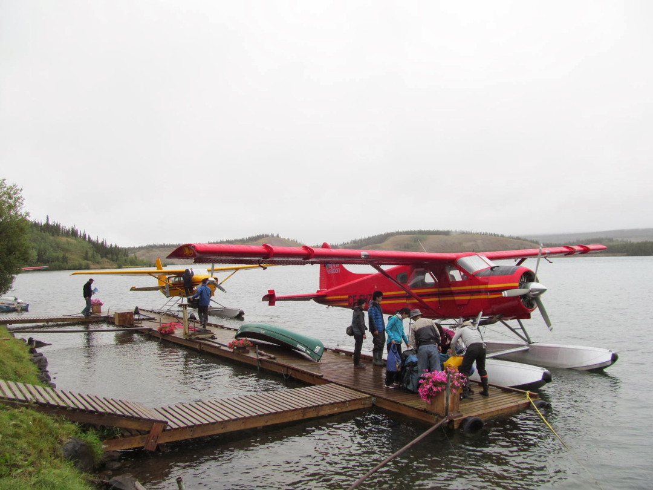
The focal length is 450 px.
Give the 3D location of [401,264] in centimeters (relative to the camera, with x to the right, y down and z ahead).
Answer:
(197, 50, 1198)

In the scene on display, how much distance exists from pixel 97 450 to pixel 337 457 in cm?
318

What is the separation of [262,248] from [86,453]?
4735 mm

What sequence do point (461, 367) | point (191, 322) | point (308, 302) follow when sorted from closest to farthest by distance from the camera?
1. point (461, 367)
2. point (191, 322)
3. point (308, 302)

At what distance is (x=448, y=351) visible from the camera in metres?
9.20

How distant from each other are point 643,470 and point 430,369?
3253mm

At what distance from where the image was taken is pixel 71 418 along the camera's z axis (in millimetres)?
5727

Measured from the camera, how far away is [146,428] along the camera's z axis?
626 cm

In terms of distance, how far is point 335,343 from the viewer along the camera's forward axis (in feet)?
58.2

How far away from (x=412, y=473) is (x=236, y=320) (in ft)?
65.2

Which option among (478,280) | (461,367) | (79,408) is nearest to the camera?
(79,408)

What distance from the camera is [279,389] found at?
984 cm

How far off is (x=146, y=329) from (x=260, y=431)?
1240 centimetres

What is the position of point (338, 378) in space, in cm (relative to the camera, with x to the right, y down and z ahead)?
(26, 285, 966)

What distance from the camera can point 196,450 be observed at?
6672 mm

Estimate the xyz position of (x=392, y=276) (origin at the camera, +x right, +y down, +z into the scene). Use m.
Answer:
(1.92, 0.90, 13.16)

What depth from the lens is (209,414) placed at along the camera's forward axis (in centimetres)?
717

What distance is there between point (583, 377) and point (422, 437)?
295 inches

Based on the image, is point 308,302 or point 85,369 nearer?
point 85,369

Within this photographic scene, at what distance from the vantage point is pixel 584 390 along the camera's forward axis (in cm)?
1043

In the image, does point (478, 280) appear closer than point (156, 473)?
No

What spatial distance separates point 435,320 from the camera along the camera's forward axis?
14305mm

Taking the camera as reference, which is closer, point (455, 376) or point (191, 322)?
point (455, 376)
